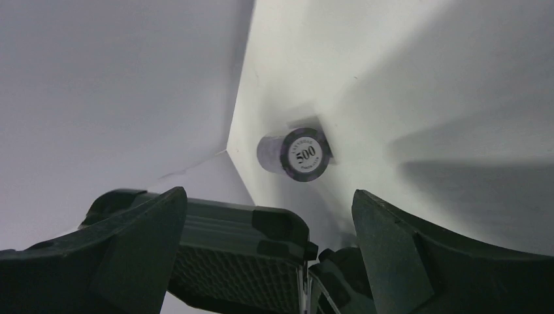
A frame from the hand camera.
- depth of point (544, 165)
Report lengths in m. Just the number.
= 0.082
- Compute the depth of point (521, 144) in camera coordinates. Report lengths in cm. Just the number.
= 8.5
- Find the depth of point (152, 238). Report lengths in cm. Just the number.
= 10.5
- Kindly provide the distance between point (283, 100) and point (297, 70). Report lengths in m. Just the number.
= 0.050
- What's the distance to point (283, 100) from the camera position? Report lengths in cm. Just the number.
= 24.2
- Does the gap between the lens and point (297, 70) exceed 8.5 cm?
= Yes.
